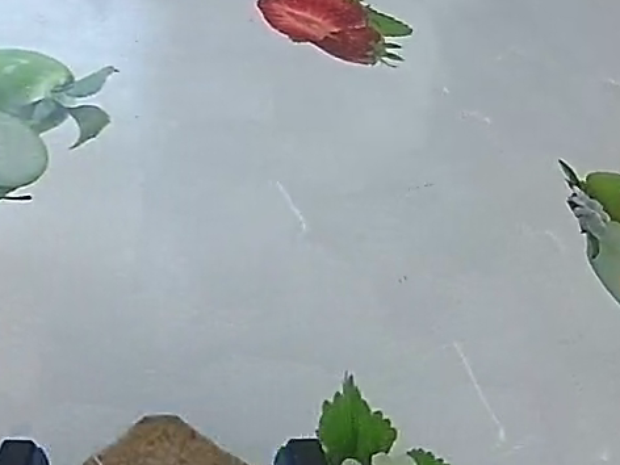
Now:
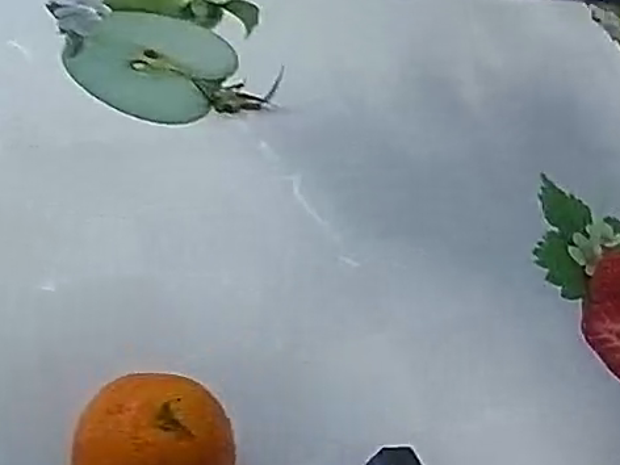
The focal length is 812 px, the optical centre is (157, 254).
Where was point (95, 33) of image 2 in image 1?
[605, 239]
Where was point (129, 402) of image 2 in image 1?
out of view
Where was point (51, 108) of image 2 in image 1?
[584, 301]
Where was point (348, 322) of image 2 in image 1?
out of view
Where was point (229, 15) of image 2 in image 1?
out of view
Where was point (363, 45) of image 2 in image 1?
out of view
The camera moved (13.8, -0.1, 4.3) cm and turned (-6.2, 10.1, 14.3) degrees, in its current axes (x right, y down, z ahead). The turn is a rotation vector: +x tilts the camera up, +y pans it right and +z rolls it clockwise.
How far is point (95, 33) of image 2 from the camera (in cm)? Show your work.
Match in image 1: (605, 239)
Lens distortion: too large to triangulate
Depth by eye ≈ 27.3 cm
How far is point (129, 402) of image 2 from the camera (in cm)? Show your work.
Match in image 1: out of view, so can't triangulate
Depth by eye ≈ 16.6 cm
